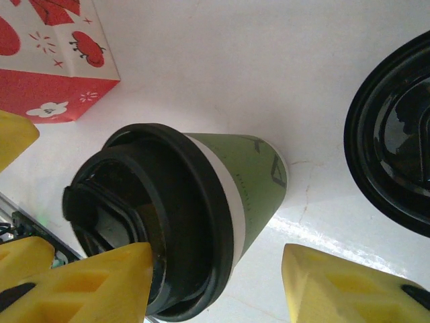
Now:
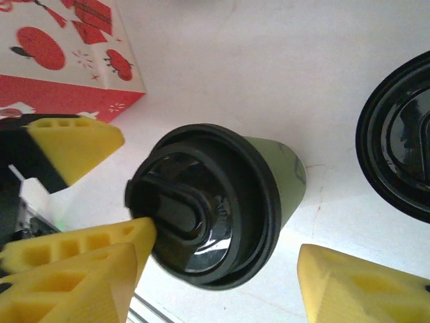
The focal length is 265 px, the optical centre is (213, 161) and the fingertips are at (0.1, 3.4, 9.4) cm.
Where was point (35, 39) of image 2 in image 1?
out of view
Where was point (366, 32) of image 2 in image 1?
[359, 8]
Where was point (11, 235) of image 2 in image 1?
out of view
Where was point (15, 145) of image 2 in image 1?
out of view
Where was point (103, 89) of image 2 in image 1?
[68, 76]
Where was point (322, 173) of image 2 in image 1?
[309, 170]
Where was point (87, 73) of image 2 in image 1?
[48, 58]
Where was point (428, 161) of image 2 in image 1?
[428, 161]
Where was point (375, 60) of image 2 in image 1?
[369, 41]
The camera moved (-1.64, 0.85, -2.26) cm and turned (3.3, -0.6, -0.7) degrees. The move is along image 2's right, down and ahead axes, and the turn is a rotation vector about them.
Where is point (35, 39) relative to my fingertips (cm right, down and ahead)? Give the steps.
In image 1: out of view, so can't triangulate
Depth by eye ≈ 22.4 cm
Right of the camera ≈ -15.3 cm
Down from the camera ≈ -10.5 cm
From the fingertips = (right, down, depth) - fingertips = (-15.3, -10.5, 22.4) - (0.1, 3.4, 9.4) = (-15.4, -13.9, 13.0) cm
Between the fingers? no
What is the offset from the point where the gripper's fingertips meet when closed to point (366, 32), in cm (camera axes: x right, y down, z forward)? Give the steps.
In image 1: (359, 8)
Lens distortion: small
Without the rotation = (359, 8) rotated by (-3.3, 0.6, 0.7) degrees = (360, 29)
Shift in x = 360 - 366 = -6 px, too small to triangulate
Depth by eye ≈ 18.2 cm
Right of the camera ≈ 10.6 cm
Down from the camera ≈ -9.0 cm
From the fingertips = (right, down, depth) - fingertips = (10.6, -9.0, 18.2) - (0.1, 3.4, 9.4) = (10.5, -12.4, 8.8) cm
Between the fingers? no
